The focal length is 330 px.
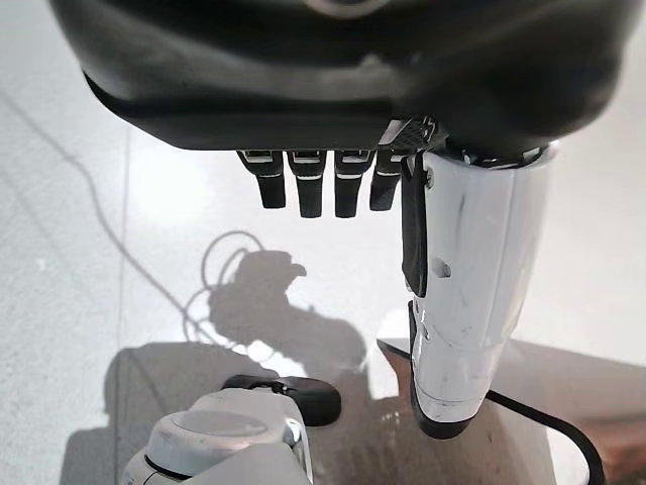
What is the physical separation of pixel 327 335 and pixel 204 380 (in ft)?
0.611

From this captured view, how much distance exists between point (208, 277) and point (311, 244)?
16.9cm

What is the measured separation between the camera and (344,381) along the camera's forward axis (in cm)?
50.2

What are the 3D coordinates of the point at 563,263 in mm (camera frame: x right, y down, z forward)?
(451, 52, 638)

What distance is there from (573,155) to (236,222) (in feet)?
2.336

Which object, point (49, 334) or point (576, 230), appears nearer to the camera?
point (49, 334)

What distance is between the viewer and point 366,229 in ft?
1.902

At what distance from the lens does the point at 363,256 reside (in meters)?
0.565

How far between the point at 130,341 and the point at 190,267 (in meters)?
0.125

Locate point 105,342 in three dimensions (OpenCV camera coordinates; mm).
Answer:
(-310, 144, 449)

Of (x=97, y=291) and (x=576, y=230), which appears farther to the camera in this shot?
(x=576, y=230)

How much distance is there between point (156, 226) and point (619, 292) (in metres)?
0.848

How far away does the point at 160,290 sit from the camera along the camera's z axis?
48.1cm

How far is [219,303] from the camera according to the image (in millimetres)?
494

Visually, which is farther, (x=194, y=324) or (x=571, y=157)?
(x=571, y=157)

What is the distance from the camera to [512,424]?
21.04 inches

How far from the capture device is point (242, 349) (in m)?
0.483

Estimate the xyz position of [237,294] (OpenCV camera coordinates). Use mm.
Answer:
(-144, 89, 503)

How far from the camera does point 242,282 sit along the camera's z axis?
20.07 inches

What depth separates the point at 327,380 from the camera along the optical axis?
49.8 centimetres

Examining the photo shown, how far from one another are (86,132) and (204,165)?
18.3 centimetres
